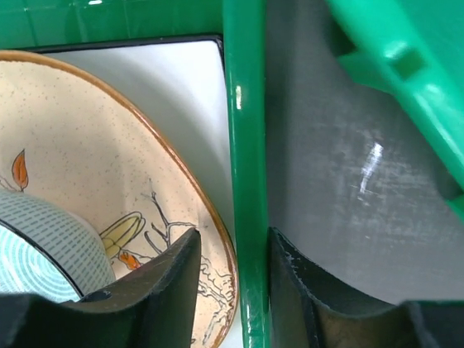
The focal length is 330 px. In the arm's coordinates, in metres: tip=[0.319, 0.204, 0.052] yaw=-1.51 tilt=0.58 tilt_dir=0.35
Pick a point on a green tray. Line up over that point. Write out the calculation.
Green tray: at (22, 19)
Going straight down, the gripper lands at: (232, 235)
Error right in the picture ≈ -0.105 m
Error up in the picture ≈ 0.095 m
Picture right, in the arm's axes = (cos(yaw), sin(yaw)) = (cos(-1.51), sin(-1.51)) = (0.061, -0.998)
Picture up, in the arm's axes = (-sin(yaw), cos(yaw)) = (0.998, 0.061)
Move = error right * picture right + error up * picture up = -0.105 * (0.061, -0.998) + 0.095 * (0.998, 0.061) = (0.088, 0.111) m
Goal = tip + move = (0.319, 0.204) + (0.088, 0.111) = (0.407, 0.315) m
Distance to move = sqrt(0.088^2 + 0.111^2) = 0.142 m
Lined up already (within 0.02 m)? 0.142 >= 0.02, so no
